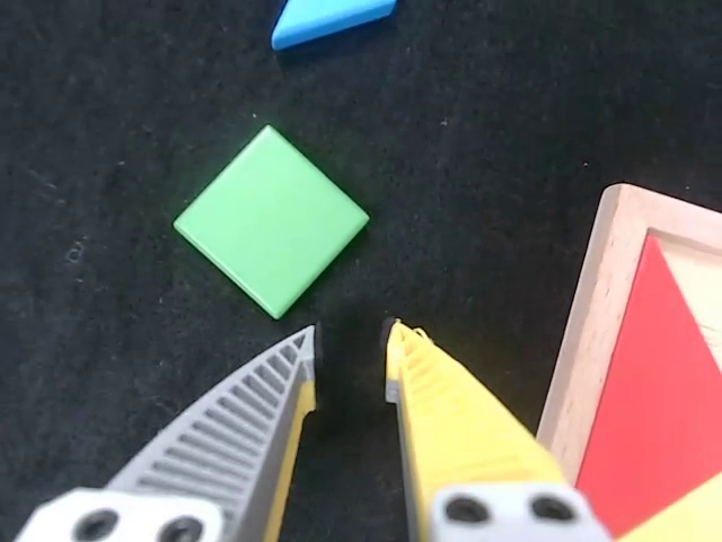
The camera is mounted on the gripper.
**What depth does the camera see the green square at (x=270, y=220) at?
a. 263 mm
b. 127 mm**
b

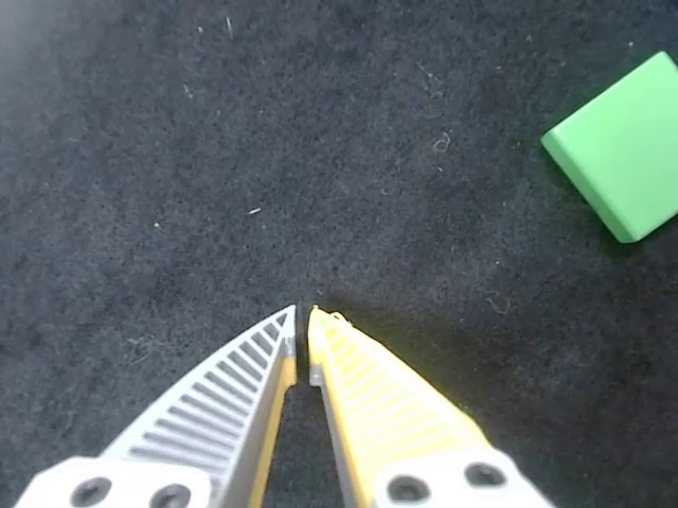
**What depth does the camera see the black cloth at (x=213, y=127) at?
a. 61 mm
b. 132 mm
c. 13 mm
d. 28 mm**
b

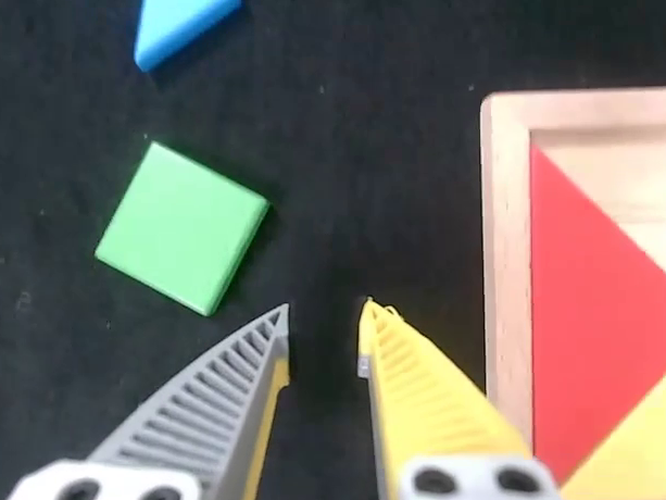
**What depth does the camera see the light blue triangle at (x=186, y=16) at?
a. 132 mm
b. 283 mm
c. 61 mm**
a

